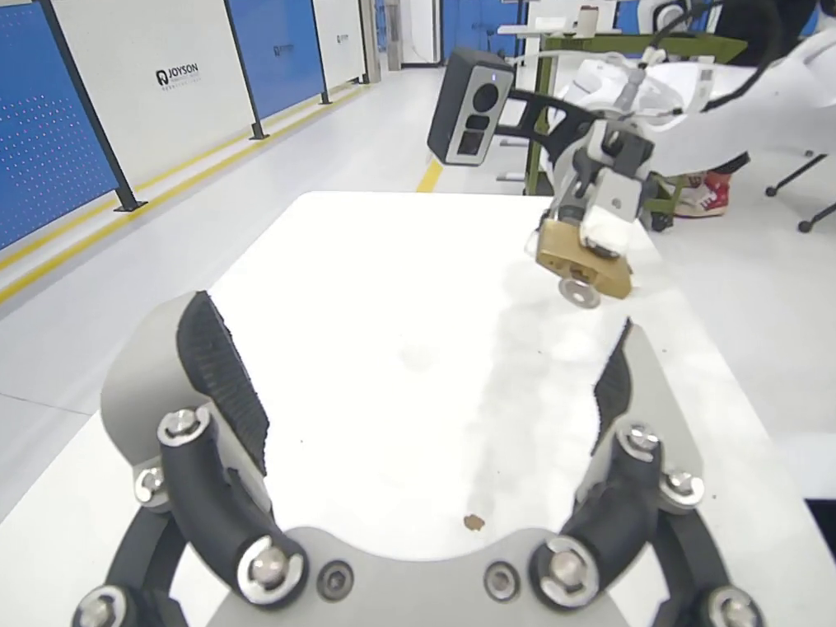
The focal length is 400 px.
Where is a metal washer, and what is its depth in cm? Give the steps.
Location: (577, 291)
Opposite edges: (558, 283), (599, 303)
Size in pixels = sqrt((599 - 558)^2 + (303 - 283)^2) = 46 px
Actual size: about 2.2 cm
Depth = focal length * actual size / size in pixels = 400 * 2.2 / 46 = 19.1 cm
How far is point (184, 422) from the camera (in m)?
0.074
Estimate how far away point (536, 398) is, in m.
0.354
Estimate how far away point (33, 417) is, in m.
1.122
